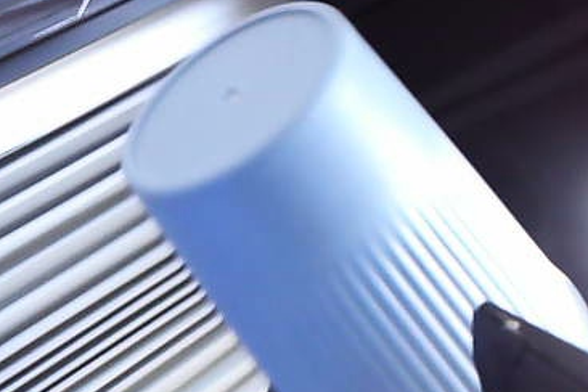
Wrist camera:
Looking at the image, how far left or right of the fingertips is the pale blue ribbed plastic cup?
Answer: Right by 2.8 cm
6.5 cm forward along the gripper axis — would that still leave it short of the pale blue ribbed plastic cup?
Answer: No
